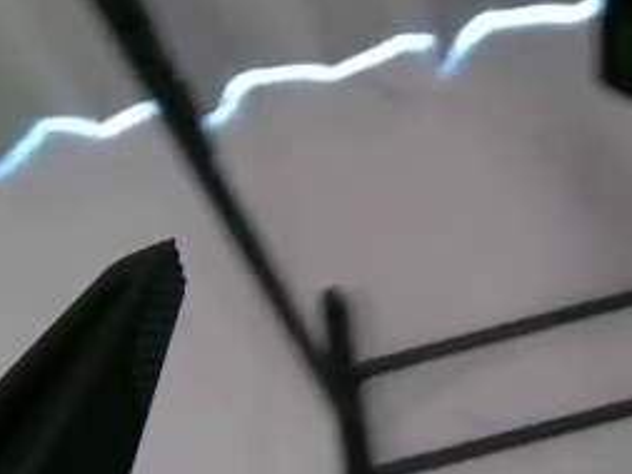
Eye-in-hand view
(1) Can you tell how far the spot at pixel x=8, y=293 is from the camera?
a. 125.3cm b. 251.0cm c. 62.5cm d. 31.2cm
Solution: a. 125.3cm
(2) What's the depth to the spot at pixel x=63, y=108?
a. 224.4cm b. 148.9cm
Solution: b. 148.9cm
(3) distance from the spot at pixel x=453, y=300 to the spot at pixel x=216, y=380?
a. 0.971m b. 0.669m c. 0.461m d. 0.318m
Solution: d. 0.318m
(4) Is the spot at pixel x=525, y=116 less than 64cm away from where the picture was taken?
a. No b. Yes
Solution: a. No
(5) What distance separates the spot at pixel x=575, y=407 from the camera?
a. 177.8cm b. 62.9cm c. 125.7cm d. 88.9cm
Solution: d. 88.9cm
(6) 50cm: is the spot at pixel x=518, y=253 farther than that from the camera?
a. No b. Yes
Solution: b. Yes
